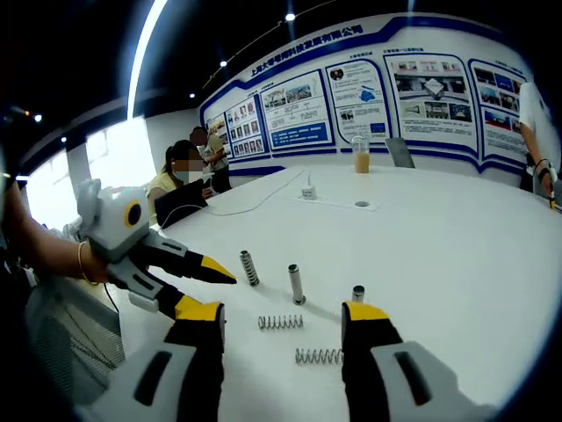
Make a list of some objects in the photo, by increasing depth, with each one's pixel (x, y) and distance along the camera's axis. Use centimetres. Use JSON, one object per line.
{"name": "metal spring", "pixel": [322, 356], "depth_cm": 14.1}
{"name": "metal spring", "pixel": [269, 322], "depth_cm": 19.3}
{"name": "metal spring", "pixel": [246, 258], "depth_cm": 24.7}
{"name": "white power adapter", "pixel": [308, 192], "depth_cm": 55.2}
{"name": "black laptop", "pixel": [183, 201], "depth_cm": 65.4}
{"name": "grey mesh chair", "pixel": [397, 147], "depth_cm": 97.8}

